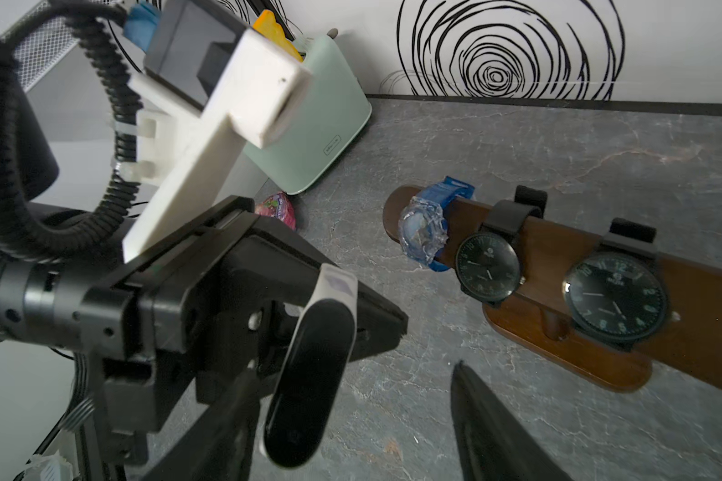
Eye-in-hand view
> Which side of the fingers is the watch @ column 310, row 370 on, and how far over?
0.6in left
